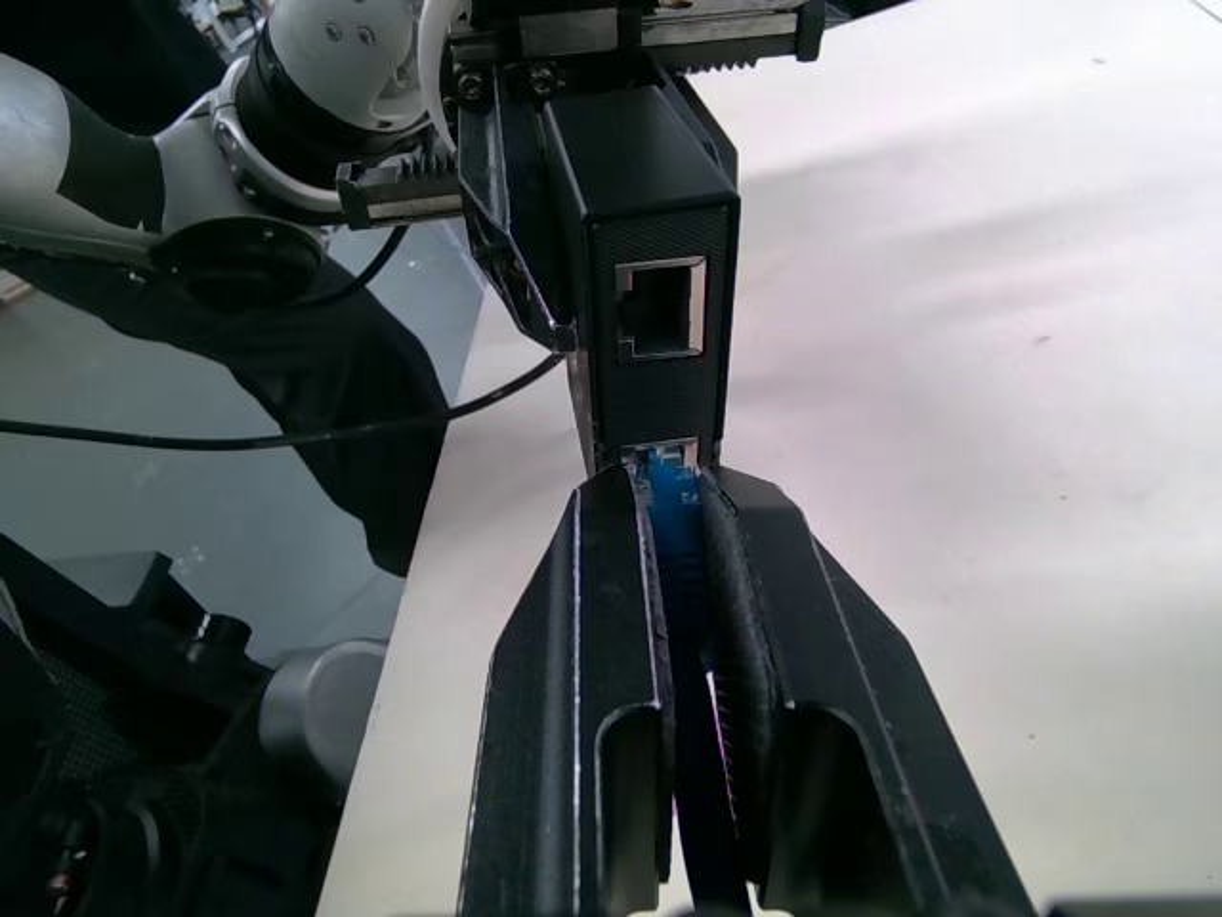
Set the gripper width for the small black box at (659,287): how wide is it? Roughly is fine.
2 cm.

